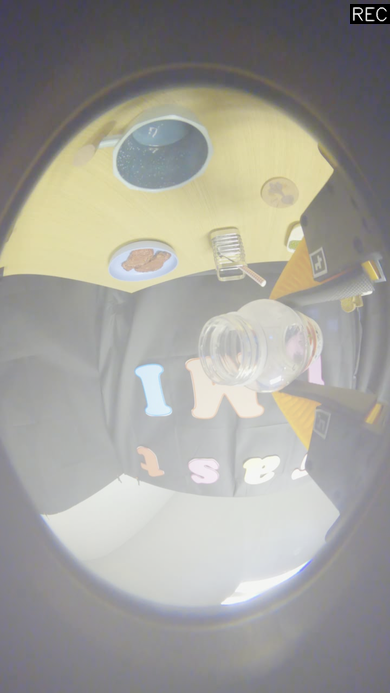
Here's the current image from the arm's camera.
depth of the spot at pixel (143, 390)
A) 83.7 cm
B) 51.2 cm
A
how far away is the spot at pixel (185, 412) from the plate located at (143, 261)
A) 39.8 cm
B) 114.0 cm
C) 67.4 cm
C
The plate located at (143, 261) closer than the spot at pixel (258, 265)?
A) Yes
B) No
A
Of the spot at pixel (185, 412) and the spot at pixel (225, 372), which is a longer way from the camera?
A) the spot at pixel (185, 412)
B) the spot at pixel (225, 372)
A
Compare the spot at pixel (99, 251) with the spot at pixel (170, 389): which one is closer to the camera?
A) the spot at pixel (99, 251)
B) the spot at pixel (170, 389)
A
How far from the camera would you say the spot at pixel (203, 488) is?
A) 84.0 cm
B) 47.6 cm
A
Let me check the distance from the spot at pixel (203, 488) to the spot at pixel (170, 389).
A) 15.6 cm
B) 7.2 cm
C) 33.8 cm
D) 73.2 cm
D
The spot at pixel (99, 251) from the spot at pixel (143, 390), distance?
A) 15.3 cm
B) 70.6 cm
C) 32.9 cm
B
